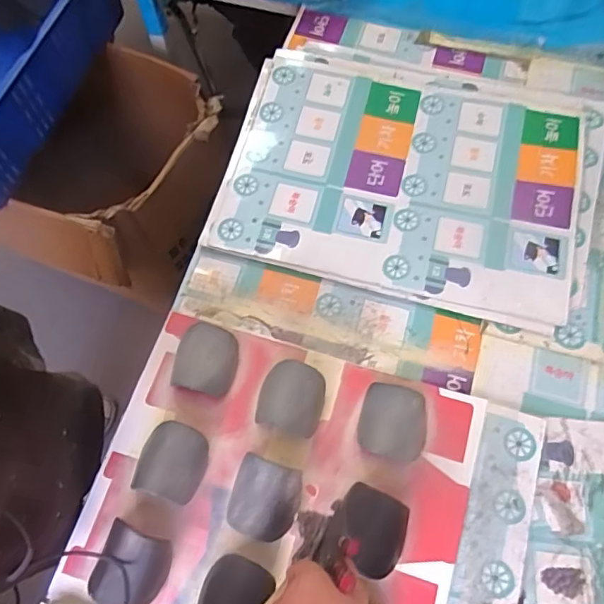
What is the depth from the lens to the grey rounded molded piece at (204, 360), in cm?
69.5
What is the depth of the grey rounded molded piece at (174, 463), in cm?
65.5
